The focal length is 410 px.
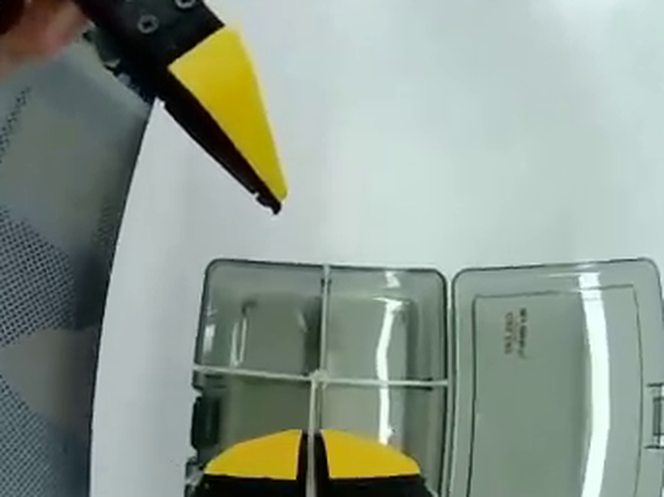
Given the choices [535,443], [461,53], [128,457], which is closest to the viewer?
[535,443]

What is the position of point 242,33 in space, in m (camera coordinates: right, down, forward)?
(-0.073, -0.186, 0.312)

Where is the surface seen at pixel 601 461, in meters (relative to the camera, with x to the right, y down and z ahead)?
(0.136, 0.103, 0.149)

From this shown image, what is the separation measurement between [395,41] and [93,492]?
40.2 centimetres

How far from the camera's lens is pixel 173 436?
20.3 cm

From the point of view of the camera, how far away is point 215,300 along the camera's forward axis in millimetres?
192

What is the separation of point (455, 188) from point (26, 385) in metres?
0.31

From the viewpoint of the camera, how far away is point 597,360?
6.62 inches

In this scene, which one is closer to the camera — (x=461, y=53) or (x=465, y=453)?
(x=465, y=453)

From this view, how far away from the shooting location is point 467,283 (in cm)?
19.3

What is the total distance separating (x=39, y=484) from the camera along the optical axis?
181mm

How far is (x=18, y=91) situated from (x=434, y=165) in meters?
0.28

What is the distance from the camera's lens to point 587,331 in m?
0.17

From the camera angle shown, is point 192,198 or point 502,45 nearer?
point 192,198

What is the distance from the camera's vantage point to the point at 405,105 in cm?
28.5

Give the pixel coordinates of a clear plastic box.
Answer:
(324, 360)

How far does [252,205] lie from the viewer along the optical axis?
25.4cm

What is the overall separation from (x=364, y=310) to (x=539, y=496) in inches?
5.56
